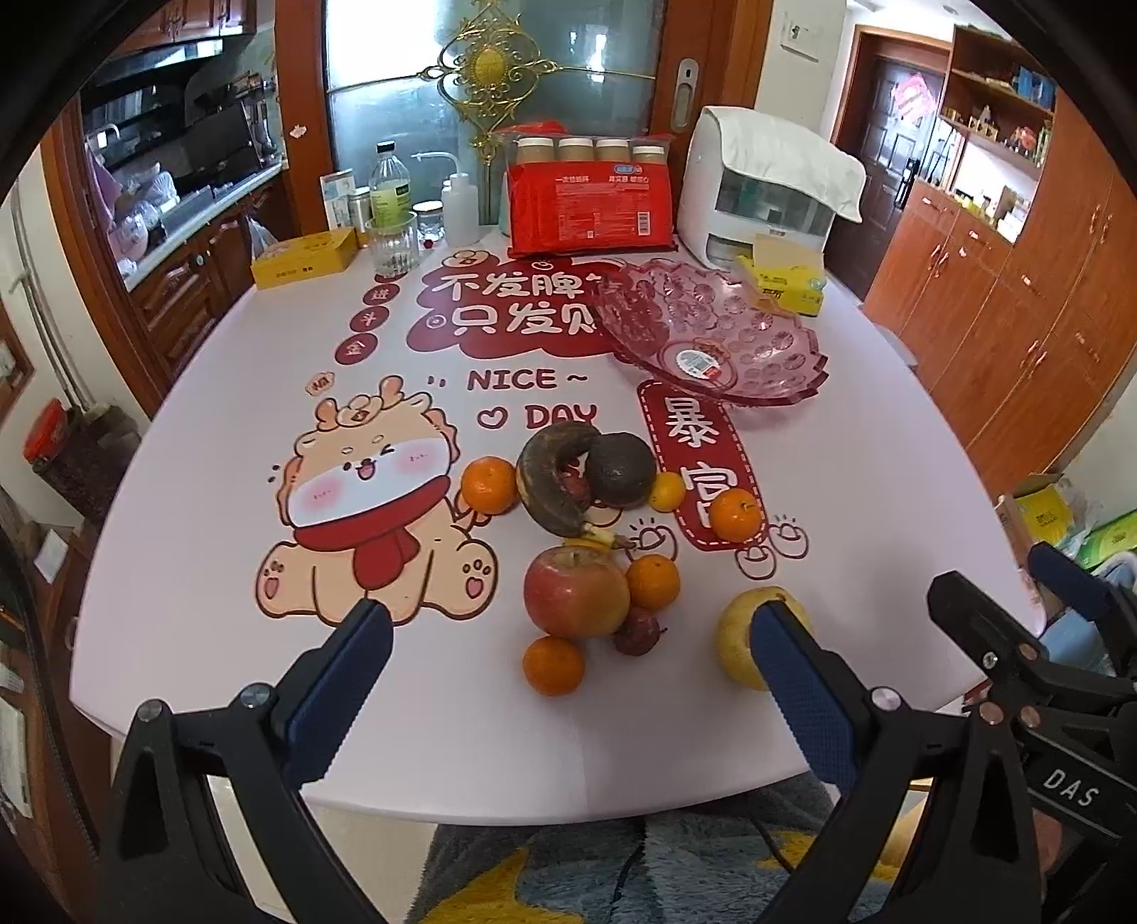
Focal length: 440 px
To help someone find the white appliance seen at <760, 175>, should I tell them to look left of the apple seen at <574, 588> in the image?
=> No
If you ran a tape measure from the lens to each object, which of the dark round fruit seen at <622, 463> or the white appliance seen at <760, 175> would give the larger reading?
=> The white appliance
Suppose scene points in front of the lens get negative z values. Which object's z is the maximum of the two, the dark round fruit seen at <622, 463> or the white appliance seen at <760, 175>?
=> The dark round fruit
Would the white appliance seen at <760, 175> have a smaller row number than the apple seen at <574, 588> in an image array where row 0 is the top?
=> Yes
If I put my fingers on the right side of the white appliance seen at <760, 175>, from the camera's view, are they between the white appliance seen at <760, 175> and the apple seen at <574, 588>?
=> No
